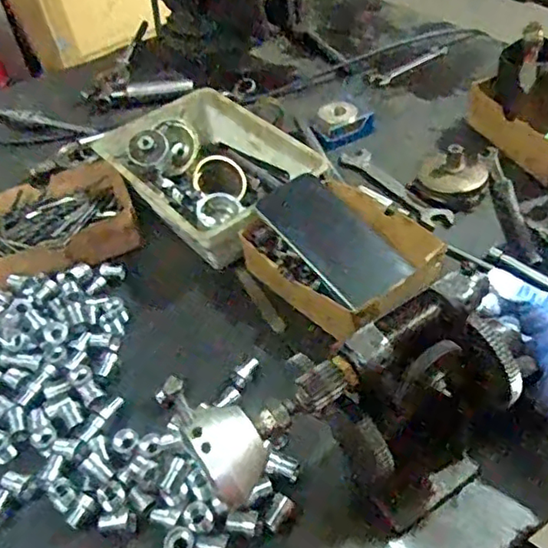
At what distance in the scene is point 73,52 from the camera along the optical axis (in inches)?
77.40

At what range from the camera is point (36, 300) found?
58.4 centimetres

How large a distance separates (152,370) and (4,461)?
0.141 meters

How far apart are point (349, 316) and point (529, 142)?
1.091 feet

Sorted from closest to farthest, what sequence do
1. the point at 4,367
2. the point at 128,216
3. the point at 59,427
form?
the point at 59,427 < the point at 4,367 < the point at 128,216

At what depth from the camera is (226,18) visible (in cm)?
99.0

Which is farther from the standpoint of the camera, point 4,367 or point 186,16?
point 186,16

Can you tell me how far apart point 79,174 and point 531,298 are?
53.1cm

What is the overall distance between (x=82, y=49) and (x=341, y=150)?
1.545 metres

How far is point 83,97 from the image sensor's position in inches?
36.29

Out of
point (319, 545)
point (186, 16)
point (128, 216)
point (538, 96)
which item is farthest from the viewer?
point (186, 16)

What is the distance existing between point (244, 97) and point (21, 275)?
0.426 meters

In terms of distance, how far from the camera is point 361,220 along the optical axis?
0.581 metres

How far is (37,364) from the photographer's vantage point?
54.7cm

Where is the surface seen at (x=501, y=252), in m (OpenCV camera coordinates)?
(0.229, -0.021, 0.589)

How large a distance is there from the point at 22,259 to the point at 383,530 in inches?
17.67

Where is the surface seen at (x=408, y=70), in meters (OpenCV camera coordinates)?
(0.207, -0.313, 0.898)

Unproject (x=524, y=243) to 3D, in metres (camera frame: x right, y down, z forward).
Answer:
(0.256, -0.031, 0.599)

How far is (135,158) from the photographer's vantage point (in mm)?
695

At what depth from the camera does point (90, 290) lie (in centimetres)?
60.3

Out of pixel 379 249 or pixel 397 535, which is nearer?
pixel 397 535

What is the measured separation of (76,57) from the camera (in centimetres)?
196.8

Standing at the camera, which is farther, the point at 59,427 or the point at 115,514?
the point at 59,427
